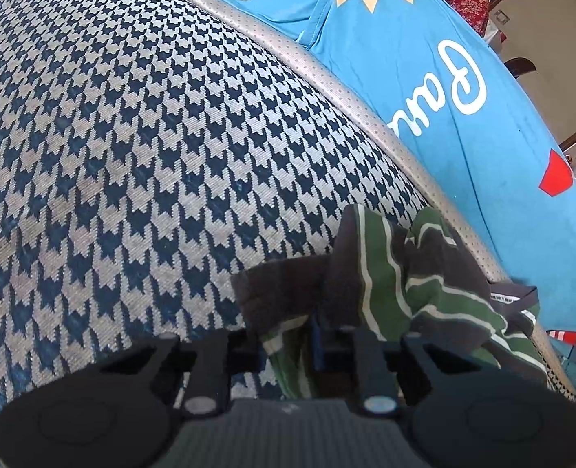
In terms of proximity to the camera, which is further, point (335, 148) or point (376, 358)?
point (335, 148)

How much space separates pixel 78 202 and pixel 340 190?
189mm

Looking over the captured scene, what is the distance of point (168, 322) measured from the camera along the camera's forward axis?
0.472 feet

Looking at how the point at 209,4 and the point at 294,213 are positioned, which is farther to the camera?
the point at 209,4

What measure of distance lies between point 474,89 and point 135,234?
1.145ft

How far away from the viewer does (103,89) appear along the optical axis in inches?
7.10

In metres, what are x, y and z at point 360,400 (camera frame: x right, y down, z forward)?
(0.016, 0.037, 0.060)

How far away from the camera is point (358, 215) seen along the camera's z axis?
0.217 meters

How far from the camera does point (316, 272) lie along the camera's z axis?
0.600 feet

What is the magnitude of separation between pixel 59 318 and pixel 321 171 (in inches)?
8.19

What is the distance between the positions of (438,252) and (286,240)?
0.381 feet

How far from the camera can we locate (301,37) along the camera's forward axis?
29.5cm

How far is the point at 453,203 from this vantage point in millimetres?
321

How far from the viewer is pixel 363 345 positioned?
0.089 meters

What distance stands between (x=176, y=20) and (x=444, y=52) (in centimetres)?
29.3

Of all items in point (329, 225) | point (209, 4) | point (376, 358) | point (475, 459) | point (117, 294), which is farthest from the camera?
point (209, 4)

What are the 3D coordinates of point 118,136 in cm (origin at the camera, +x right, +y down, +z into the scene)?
(-11.3, -6.6, 17.3)

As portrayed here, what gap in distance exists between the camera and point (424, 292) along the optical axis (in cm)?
19.2

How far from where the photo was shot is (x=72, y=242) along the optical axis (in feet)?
0.442

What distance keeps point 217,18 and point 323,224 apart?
286mm

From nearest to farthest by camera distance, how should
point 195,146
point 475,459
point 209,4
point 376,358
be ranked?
point 475,459 < point 376,358 < point 195,146 < point 209,4

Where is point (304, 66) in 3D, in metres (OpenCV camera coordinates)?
(0.017, -0.182, 0.294)
